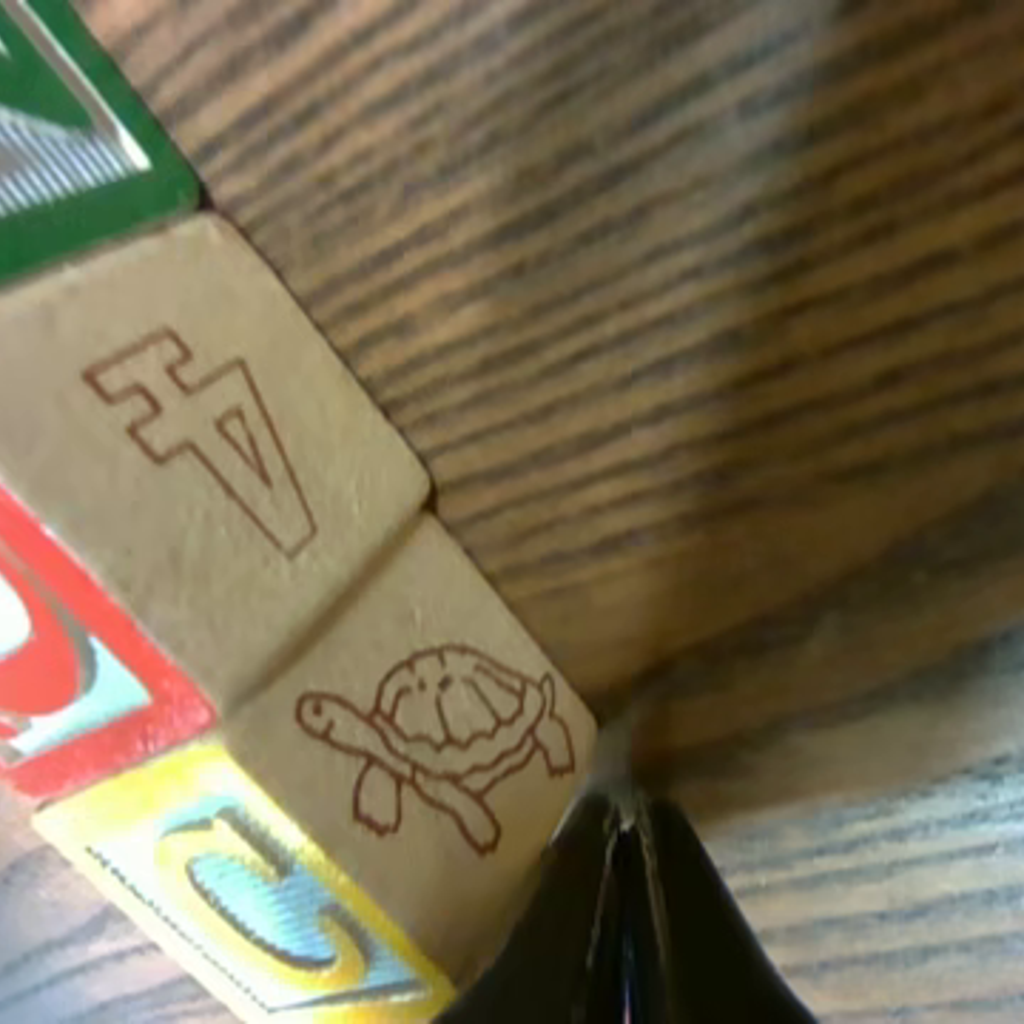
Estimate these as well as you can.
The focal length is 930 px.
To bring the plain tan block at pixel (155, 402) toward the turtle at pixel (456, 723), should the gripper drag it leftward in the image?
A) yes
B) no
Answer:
B)
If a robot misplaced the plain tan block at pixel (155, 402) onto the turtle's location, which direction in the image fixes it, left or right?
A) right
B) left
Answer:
B)
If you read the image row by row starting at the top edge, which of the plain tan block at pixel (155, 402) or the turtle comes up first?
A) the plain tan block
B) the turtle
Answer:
A)
